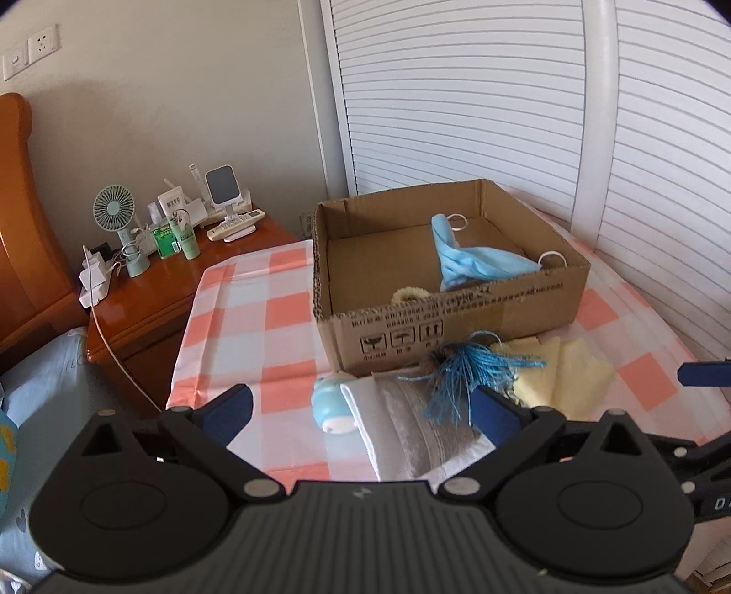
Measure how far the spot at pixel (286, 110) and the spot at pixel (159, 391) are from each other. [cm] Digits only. 81.1
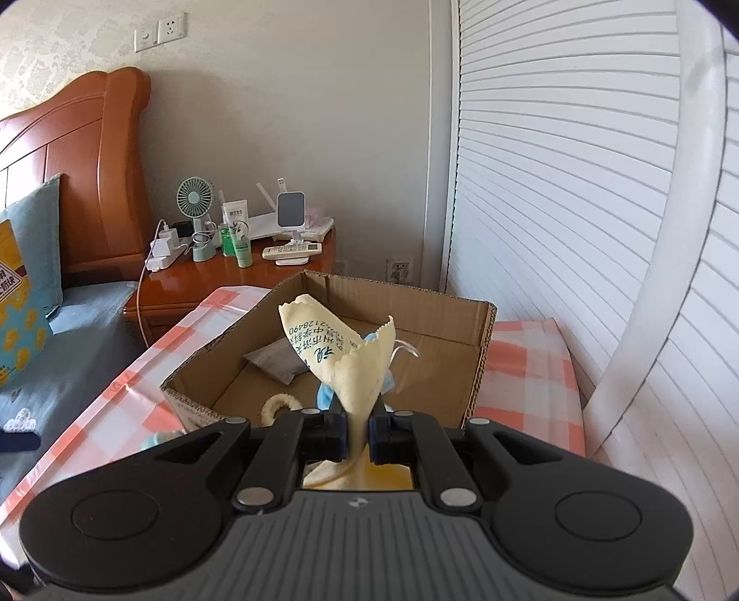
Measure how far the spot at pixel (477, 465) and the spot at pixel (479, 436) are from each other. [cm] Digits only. 0.8
